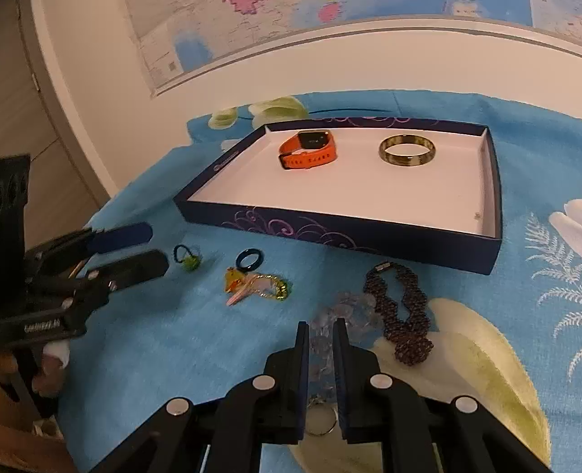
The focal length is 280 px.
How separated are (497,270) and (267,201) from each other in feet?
0.697

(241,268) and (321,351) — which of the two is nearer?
(321,351)

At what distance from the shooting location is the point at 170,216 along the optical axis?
323 millimetres

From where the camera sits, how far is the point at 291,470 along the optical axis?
0.098 metres

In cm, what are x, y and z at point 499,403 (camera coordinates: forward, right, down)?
(8.7, 9.9, 7.9)

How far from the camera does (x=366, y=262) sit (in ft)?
0.596

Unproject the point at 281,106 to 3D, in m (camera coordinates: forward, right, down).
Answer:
(0.439, -0.020, -0.224)

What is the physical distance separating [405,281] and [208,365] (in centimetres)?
13.7

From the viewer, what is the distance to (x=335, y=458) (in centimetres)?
9.8

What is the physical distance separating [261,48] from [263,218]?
1.177 ft

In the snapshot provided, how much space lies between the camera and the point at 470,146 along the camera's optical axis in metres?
0.249

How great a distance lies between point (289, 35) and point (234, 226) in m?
0.331

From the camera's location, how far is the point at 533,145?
23.7 cm

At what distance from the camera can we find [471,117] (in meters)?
0.281

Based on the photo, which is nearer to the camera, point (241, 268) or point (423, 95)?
point (241, 268)

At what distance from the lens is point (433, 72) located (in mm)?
291
